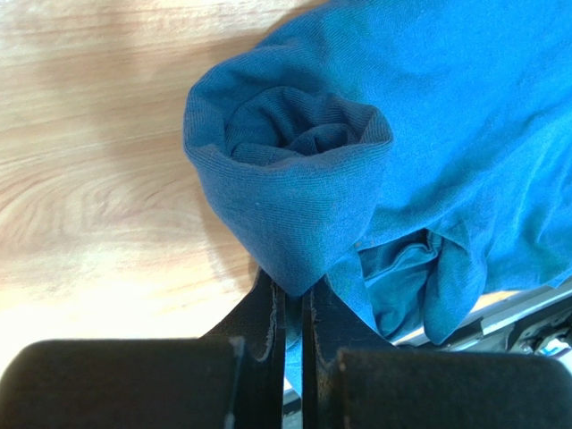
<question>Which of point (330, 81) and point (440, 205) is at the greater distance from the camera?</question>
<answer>point (440, 205)</answer>
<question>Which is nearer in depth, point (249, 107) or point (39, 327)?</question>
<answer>point (249, 107)</answer>
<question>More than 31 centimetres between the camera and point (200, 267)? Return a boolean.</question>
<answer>false</answer>
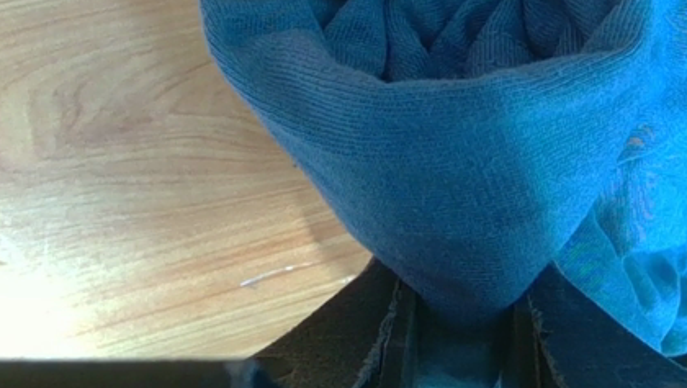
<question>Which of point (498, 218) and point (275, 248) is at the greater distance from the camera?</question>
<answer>point (275, 248)</answer>
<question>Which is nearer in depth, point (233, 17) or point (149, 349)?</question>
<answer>point (233, 17)</answer>
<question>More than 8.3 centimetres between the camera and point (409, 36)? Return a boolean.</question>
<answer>true</answer>
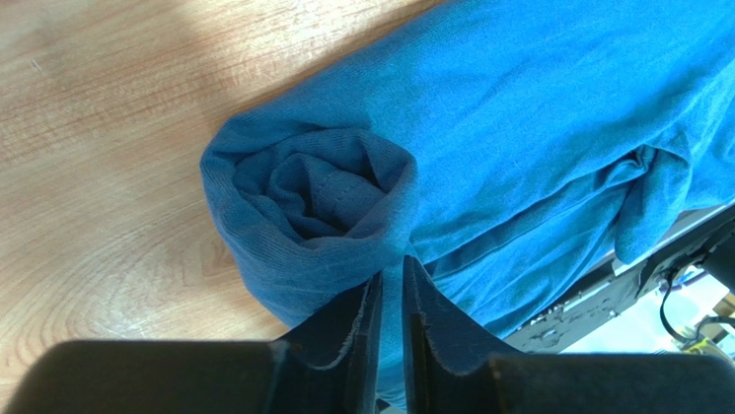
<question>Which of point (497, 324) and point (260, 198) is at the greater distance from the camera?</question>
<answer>point (497, 324)</answer>
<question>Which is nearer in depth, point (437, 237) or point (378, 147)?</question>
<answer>point (378, 147)</answer>
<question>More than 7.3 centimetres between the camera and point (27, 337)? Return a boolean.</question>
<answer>true</answer>
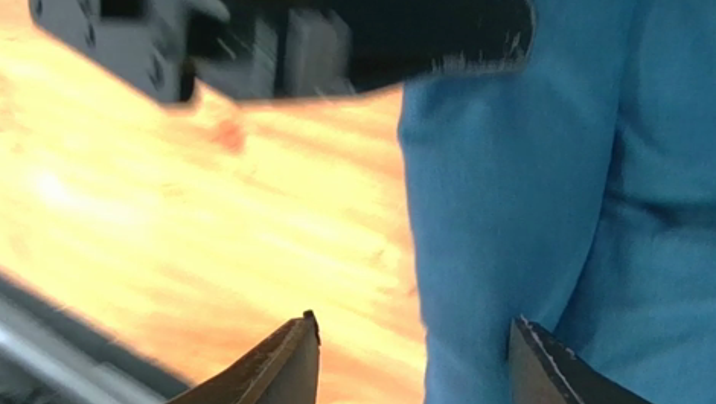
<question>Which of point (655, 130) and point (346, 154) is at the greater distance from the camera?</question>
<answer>point (346, 154)</answer>
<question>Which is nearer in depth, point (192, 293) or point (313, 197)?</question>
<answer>point (313, 197)</answer>
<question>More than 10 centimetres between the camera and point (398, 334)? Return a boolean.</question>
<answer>true</answer>
